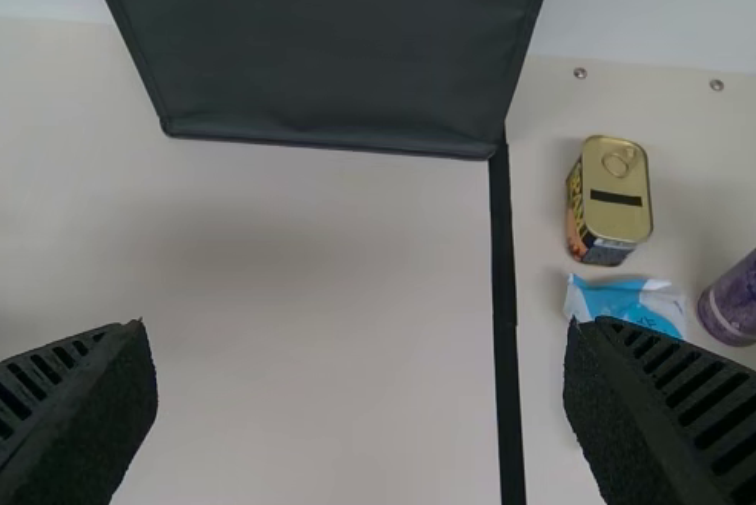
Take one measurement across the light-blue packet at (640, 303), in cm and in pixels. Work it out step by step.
Actual size ≈ 8.7 cm
Edges: (567, 291), (686, 311)
Size in pixels = √((686 - 567)² + (311 - 291)²) = 121 px
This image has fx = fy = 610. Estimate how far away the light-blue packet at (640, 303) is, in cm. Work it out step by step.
Depth = focal length × actual size / size in pixels = 610 × 8.7 / 121 = 43.9 cm
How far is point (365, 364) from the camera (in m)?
0.451
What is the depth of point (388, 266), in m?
0.487
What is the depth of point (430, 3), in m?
0.400
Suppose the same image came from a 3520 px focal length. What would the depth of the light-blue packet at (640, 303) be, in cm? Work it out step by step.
Depth = focal length × actual size / size in pixels = 3520 × 8.7 / 121 = 253.1 cm
